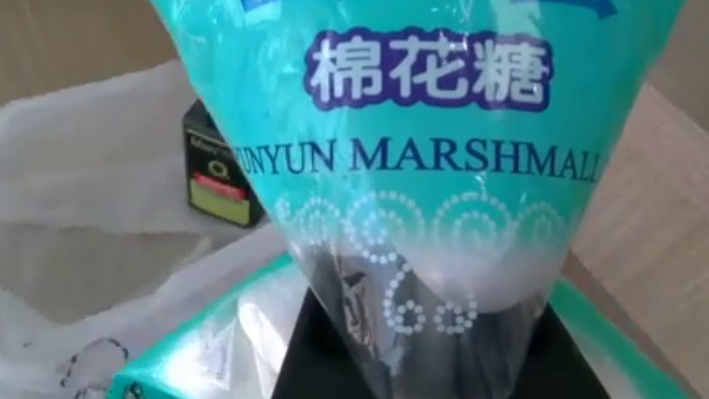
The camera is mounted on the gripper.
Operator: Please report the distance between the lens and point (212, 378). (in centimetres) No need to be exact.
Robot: Maybe 10 cm.
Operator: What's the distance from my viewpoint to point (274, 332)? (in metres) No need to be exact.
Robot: Maybe 0.10 m.
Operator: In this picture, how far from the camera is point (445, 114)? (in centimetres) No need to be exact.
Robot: Roughly 6 cm.
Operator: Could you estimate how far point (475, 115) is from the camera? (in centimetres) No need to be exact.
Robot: About 6 cm from the camera.
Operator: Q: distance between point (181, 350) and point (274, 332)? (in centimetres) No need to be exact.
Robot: Looks like 2 cm.
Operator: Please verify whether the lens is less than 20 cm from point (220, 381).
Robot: yes
